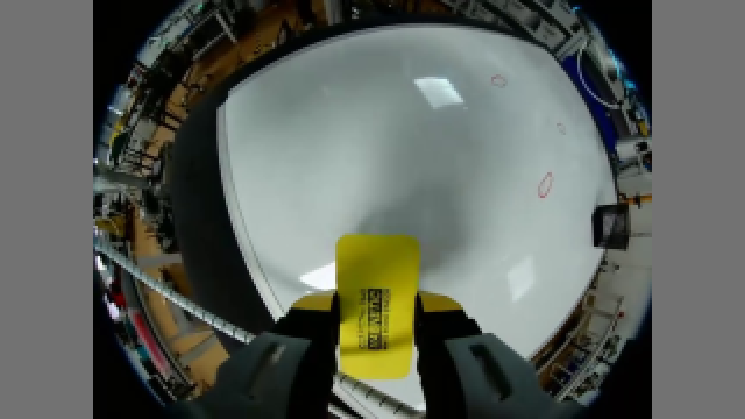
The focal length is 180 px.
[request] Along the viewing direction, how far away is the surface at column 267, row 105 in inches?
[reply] 6.3
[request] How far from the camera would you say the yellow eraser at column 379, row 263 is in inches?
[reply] 3.8
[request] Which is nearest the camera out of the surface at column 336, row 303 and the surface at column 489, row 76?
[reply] surface at column 336, row 303
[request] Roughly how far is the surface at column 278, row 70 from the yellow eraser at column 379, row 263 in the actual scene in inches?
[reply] 10.4
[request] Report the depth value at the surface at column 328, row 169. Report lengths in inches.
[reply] 6.1
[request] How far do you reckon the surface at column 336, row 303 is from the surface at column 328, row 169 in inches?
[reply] 4.4
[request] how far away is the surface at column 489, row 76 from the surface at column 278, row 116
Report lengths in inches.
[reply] 11.1
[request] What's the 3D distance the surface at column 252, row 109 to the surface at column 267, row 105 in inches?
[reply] 0.9
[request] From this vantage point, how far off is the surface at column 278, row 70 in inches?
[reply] 6.4
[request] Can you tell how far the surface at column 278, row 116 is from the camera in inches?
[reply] 6.2
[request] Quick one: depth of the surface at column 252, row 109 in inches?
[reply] 6.2
